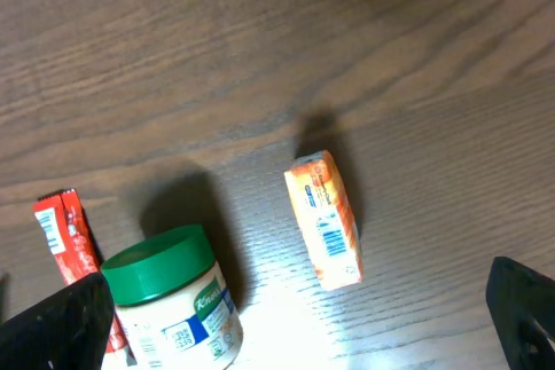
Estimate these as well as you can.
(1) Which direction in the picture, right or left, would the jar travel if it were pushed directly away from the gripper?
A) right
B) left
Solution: B)
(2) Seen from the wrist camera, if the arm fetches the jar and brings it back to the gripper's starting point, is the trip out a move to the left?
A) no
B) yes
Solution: B)
